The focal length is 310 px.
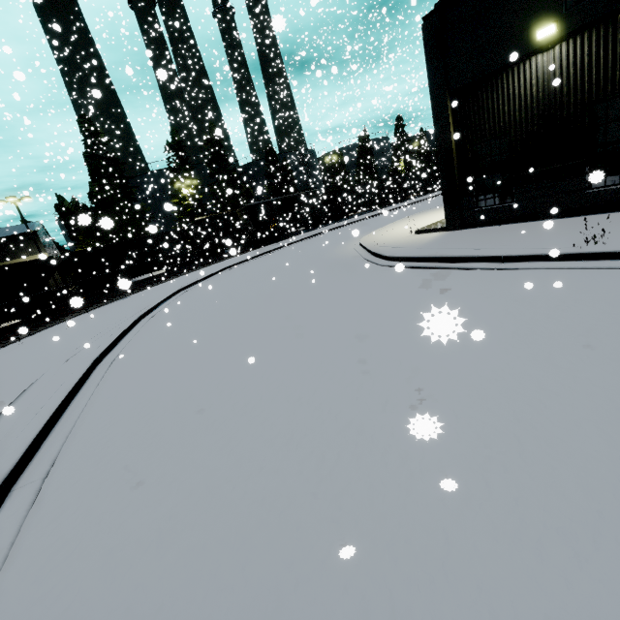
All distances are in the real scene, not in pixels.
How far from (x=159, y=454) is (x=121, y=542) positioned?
1.24 metres

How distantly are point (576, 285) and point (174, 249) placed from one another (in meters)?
33.7

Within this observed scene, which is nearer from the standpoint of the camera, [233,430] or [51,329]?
[233,430]

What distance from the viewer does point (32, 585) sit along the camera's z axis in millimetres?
2912

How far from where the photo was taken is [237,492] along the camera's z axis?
3332 millimetres

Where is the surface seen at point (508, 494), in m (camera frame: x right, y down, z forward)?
(1.65, 1.54, 2.58)

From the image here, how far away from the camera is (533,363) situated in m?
4.09

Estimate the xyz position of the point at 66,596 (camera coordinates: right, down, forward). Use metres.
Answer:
(-2.14, 2.52, 2.73)

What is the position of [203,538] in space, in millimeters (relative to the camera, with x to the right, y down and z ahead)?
(-1000, 2152, 2924)

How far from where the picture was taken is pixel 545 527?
229 cm

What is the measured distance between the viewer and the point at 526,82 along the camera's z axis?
997 cm

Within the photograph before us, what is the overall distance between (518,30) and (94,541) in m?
15.5

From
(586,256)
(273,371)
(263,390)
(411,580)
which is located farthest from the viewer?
(586,256)

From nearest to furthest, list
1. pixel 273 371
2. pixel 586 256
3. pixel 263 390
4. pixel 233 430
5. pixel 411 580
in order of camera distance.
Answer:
1. pixel 411 580
2. pixel 233 430
3. pixel 263 390
4. pixel 273 371
5. pixel 586 256

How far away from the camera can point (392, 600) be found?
211cm

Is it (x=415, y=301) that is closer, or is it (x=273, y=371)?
(x=273, y=371)

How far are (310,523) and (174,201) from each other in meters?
43.8

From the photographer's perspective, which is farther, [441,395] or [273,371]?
[273,371]

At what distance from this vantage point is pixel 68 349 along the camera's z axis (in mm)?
11000

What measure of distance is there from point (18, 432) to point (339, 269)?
35.5ft

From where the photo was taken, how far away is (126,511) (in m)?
3.46

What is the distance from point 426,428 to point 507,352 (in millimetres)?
3580

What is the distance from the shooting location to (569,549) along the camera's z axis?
2123 millimetres
